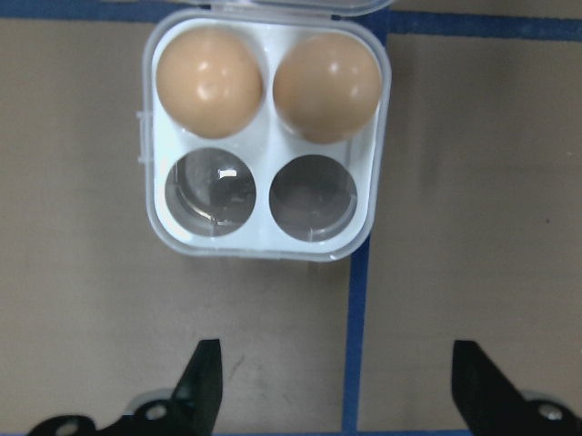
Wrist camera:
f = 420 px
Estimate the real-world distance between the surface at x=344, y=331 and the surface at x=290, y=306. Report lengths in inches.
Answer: 1.4 in
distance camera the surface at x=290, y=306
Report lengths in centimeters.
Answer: 23.8 cm
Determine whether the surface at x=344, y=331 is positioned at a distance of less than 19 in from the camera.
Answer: Yes
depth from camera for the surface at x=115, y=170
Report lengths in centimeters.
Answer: 21.7 cm
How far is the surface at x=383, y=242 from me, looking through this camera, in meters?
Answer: 0.230 m
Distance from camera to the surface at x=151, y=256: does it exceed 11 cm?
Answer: Yes
